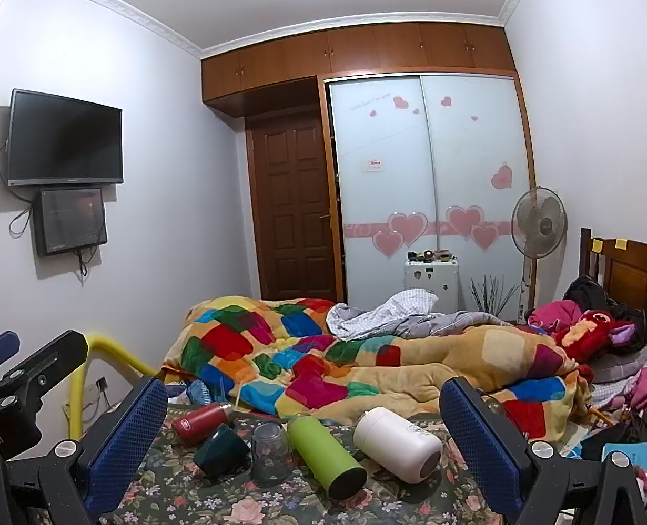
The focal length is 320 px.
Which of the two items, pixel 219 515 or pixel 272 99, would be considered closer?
pixel 219 515

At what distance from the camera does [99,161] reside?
4.324ft

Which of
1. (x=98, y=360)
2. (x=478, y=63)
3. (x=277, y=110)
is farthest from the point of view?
(x=277, y=110)

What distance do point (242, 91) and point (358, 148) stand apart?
1093 millimetres

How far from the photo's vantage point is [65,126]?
1072 millimetres

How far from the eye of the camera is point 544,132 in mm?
1744

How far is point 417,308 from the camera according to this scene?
1196mm

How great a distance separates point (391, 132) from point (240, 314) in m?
1.77

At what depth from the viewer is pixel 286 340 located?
1.22 metres

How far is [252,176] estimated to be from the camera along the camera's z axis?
315.5 cm

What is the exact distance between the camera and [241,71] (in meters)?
2.35

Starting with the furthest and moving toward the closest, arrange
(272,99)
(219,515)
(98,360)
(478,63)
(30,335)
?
(272,99), (478,63), (98,360), (30,335), (219,515)

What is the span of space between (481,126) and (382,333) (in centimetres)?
188.0

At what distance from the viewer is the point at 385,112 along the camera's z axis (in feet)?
7.31

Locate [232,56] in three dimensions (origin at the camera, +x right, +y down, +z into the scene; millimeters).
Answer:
(-742, -1813, 2339)

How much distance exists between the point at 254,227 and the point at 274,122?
1093mm

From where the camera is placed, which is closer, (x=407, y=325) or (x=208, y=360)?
(x=208, y=360)

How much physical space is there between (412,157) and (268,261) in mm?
1761

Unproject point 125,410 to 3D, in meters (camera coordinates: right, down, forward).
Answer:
(-0.061, 0.046, 0.080)

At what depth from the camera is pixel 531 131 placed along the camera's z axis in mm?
1967

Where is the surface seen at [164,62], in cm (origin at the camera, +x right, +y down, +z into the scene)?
(-114.0, -153.9, 188.9)

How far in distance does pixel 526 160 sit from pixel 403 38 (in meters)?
1.31

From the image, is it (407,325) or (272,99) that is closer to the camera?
(407,325)
